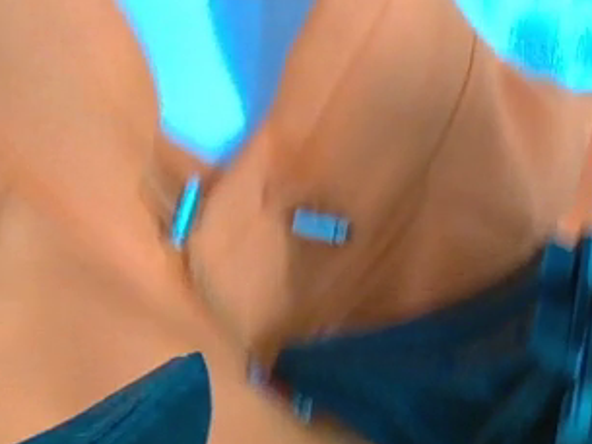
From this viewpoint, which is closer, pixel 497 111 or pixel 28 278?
pixel 28 278

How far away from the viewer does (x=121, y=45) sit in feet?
0.976

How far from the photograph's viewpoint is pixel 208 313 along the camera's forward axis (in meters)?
0.312

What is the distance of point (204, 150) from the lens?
33.4cm

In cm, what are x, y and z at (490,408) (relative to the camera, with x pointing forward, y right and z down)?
(26.7, 6.4, 6.1)

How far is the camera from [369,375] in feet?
0.970

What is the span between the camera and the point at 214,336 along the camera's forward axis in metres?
0.312

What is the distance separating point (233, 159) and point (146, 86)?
0.148 ft

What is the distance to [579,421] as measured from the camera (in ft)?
0.773

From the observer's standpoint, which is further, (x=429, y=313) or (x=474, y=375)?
(x=429, y=313)

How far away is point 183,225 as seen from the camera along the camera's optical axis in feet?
1.023

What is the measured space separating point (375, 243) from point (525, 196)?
0.213ft

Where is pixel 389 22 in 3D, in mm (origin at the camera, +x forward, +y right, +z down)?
(312, 36, -74)

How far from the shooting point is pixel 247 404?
0.308 metres

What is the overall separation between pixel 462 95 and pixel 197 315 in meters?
0.132

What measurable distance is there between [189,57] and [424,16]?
0.302 feet

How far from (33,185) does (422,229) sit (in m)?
0.143

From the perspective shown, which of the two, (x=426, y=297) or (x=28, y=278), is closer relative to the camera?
(x=28, y=278)

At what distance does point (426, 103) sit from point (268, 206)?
0.241 feet

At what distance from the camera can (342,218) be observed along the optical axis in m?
0.335

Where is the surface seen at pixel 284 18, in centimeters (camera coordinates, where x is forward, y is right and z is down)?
(34.6, -0.3, -8.2)
